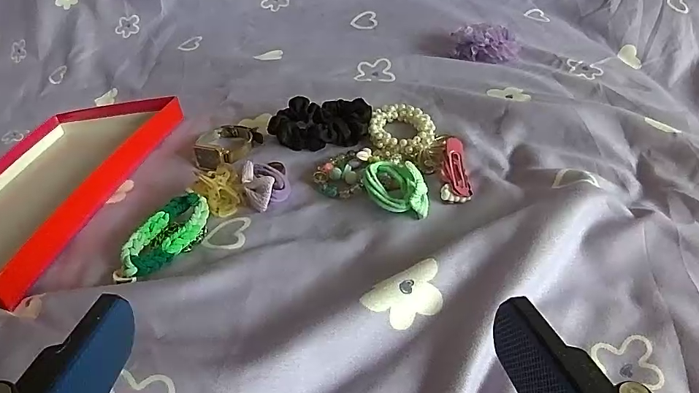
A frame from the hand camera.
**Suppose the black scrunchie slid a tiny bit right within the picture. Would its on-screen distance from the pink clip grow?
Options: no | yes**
no

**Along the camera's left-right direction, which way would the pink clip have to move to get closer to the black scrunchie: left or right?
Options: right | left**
left

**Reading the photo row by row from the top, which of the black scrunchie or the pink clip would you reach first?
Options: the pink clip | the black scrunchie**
the black scrunchie

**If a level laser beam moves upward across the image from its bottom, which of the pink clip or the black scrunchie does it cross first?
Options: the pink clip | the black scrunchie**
the pink clip

